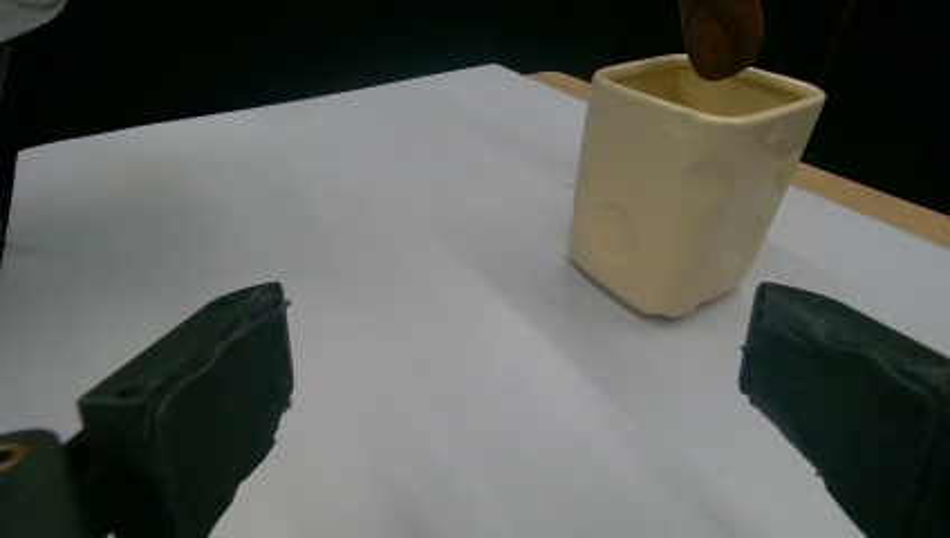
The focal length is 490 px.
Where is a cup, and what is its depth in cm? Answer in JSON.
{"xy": [684, 191], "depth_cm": 20.3}
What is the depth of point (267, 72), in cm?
67.6
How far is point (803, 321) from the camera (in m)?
0.07
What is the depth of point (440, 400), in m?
0.21
